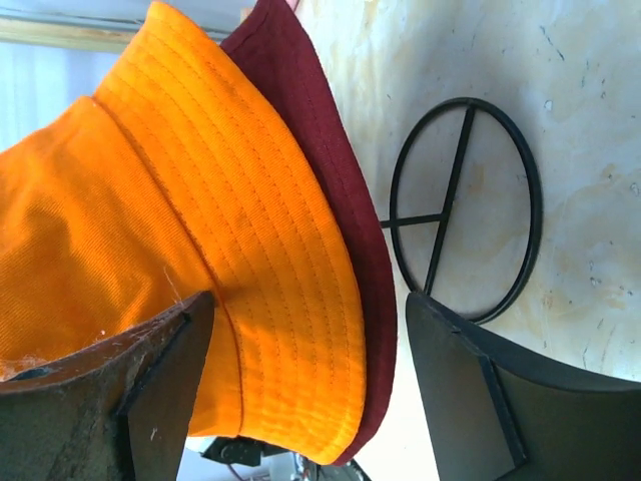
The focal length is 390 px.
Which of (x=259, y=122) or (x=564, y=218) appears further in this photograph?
(x=564, y=218)

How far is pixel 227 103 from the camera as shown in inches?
5.06

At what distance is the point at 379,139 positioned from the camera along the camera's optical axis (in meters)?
0.340

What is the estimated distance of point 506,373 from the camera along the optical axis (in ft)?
0.245

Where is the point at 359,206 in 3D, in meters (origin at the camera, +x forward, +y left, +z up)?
(0.133, -0.013, 0.012)

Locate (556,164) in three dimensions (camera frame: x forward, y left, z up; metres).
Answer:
(0.181, -0.110, 0.037)

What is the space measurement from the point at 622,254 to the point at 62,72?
3.190 ft

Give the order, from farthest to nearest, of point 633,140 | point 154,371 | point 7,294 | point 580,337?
point 580,337, point 633,140, point 7,294, point 154,371

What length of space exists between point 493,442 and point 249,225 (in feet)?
0.307

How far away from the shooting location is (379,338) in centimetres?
14.6

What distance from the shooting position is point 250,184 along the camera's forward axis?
0.434 feet

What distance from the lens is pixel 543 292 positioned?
0.191m

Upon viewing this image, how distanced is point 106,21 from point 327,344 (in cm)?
94.8

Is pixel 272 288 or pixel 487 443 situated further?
pixel 272 288

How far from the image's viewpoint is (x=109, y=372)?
7.6cm

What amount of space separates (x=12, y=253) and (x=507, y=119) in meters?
0.227

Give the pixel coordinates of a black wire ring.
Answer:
(466, 210)

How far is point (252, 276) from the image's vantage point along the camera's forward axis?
138 millimetres
